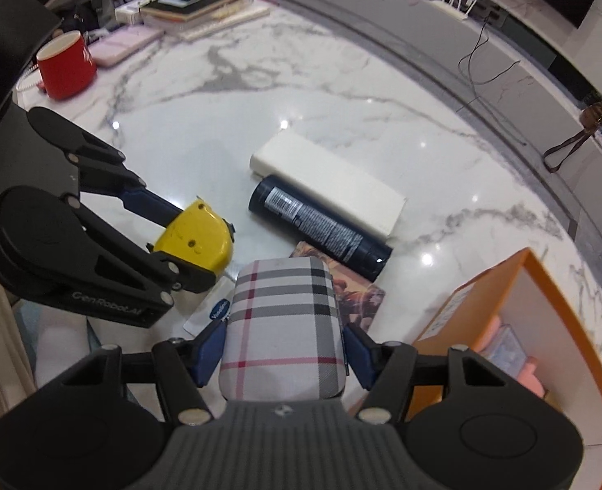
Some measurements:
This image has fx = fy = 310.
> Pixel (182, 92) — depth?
373 millimeters
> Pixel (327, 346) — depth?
122 millimeters
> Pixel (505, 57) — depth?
1036 millimeters
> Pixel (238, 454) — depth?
44 millimeters
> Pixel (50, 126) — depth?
122 millimeters
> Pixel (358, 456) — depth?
44 millimeters
